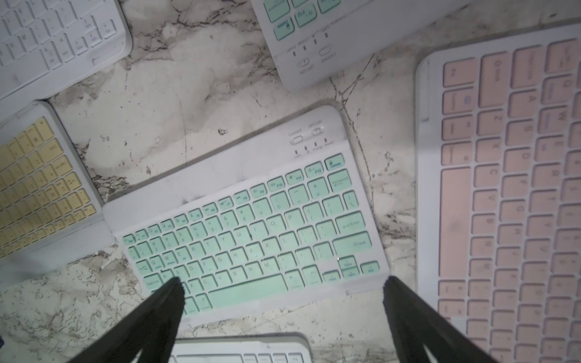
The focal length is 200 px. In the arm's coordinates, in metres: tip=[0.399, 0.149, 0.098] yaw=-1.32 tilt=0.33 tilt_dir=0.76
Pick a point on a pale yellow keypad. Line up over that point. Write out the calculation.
Pale yellow keypad: at (45, 201)
Going straight down, the gripper lands at: (302, 220)
Gap right in the picture ≈ -0.288 m
Gap up in the picture ≈ 0.001 m
Picture right, in the arm's axes = (cos(yaw), sin(yaw)) = (cos(-1.32), sin(-1.32)) = (0.248, -0.969)
Picture up, in the arm's axes = (-sin(yaw), cos(yaw)) = (0.969, 0.248)
Move = gap right · picture right + gap up · picture up = -0.288 · (0.248, -0.969) + 0.001 · (0.969, 0.248) = (-0.070, 0.279) m
Goal = tip + move = (0.399, 0.149) + (-0.070, 0.279) = (0.329, 0.428) m
Distance to move = √((-0.070)² + 0.279²) = 0.288 m
Lined up before moving (within 0.02 m)? 0.288 ≥ 0.02, so no
